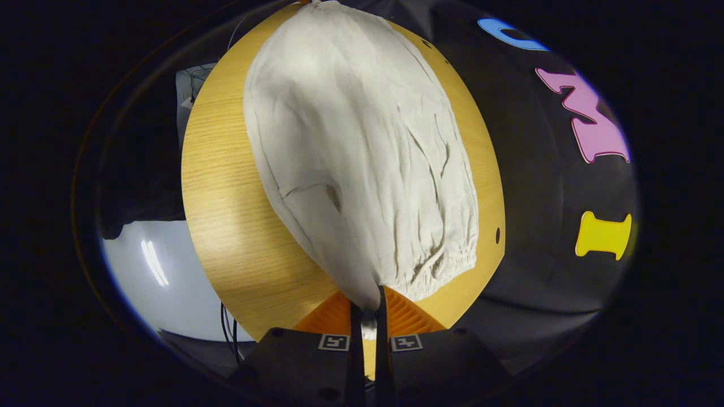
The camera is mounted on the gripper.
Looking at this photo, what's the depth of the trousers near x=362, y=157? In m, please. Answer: 0.141 m from the camera.
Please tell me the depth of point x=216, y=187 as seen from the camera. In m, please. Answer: Roughly 0.096 m from the viewpoint.
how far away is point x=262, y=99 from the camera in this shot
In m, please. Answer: It's about 0.099 m away.
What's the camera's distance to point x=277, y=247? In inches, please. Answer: The depth is 4.7 in.
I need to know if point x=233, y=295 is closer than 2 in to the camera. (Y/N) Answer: N.
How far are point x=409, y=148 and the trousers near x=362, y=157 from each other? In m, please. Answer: They're about 0.071 m apart.
